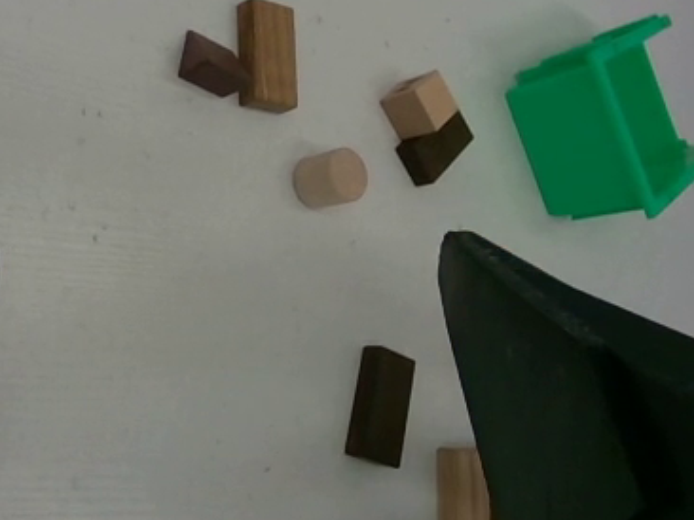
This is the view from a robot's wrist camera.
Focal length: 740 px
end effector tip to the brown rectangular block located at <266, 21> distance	27 cm.
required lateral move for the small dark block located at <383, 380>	Right.
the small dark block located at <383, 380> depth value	41 cm.
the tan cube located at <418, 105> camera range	45 cm.
